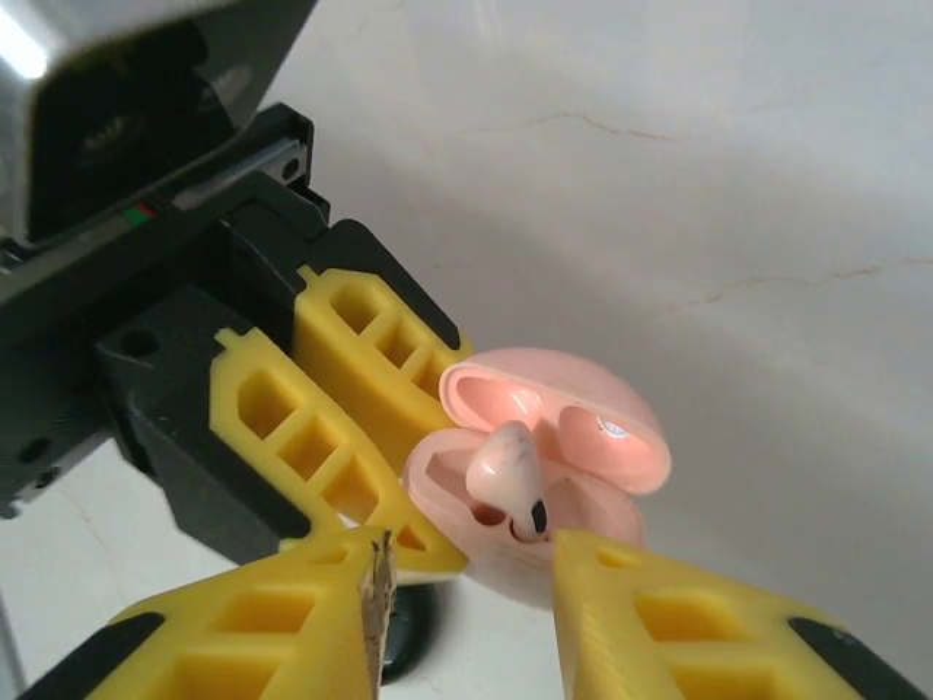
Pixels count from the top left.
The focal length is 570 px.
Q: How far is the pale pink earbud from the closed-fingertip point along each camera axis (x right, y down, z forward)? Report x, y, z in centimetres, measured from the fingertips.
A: [0.6, -1.2, 0.9]
